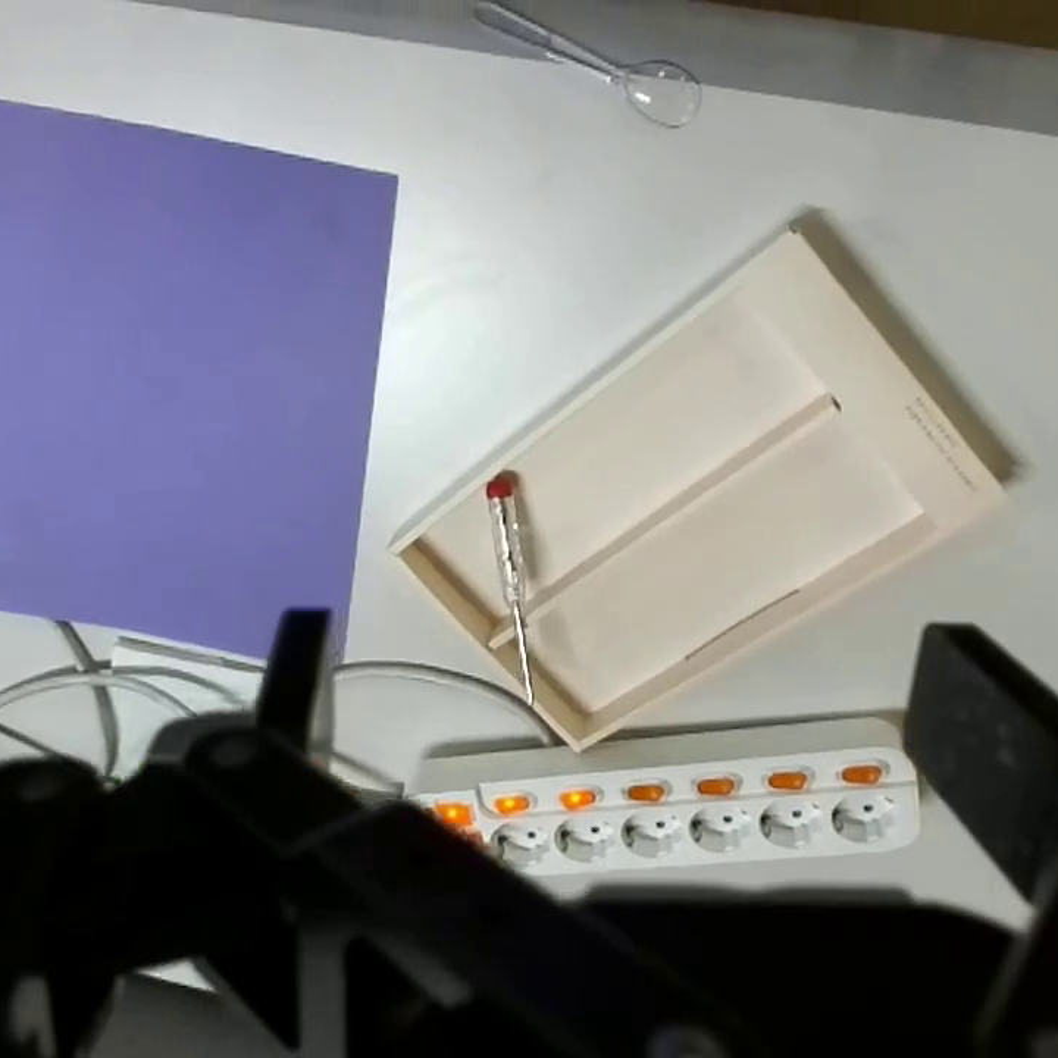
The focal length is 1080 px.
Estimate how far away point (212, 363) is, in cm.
63.7
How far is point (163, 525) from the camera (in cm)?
69.4
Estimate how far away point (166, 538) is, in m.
0.698
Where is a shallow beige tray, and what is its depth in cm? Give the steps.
Location: (756, 465)
Endpoints: (488, 647), (901, 360)
Size in pixels = √((901 − 488)² + (647 − 360)²) = 503 px
Physical size ≈ 28.4 cm
Distance = focal length × physical size / size in pixels = 1080 × 28.4 / 503 = 61.0 cm
